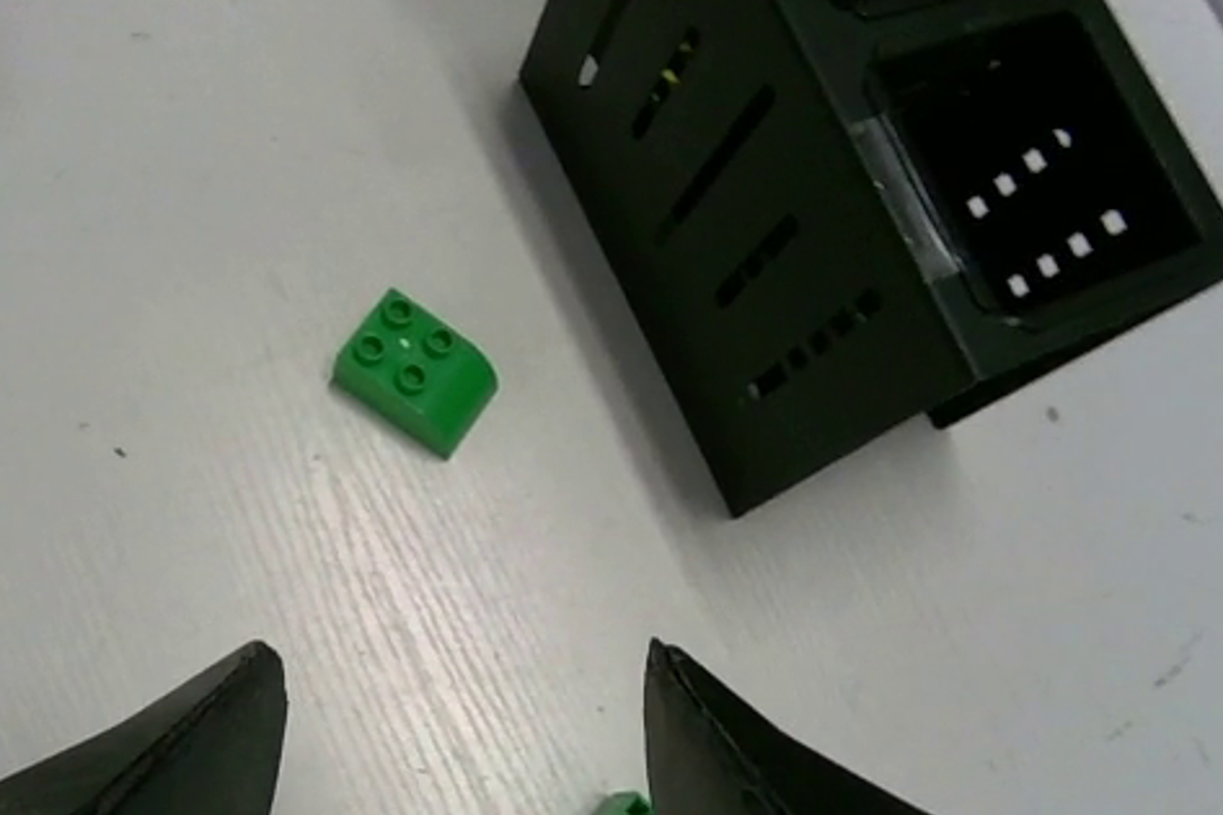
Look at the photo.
### Estimate how far the small green studded plastic brick at x=420, y=373 lies from the black container at x=880, y=166 in the physical scene. Report lengths in m. Return JSON.
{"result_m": 0.147}

### Does the small green studded plastic brick at x=420, y=373 surpass 0.02 m in width? Return JSON.
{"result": true}

### Which is the far one, the small green studded plastic brick at x=420, y=373 or the black container at x=880, y=166? Return JSON.
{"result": "small green studded plastic brick"}

